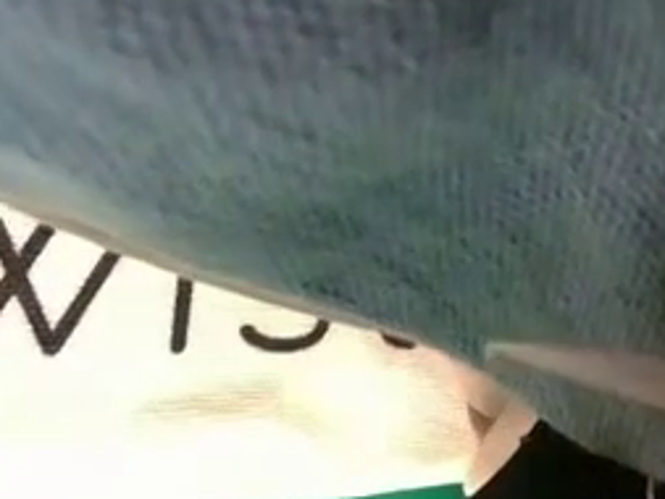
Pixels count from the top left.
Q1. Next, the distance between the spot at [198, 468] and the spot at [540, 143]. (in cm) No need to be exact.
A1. 8 centimetres

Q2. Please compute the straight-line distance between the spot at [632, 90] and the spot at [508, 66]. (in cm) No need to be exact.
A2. 1 centimetre

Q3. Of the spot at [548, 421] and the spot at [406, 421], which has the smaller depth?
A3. the spot at [548, 421]

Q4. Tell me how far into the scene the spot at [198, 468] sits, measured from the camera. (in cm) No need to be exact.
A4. 13 centimetres

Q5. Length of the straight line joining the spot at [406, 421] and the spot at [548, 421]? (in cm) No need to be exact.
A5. 5 centimetres

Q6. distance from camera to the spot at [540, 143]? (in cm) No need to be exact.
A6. 6 centimetres

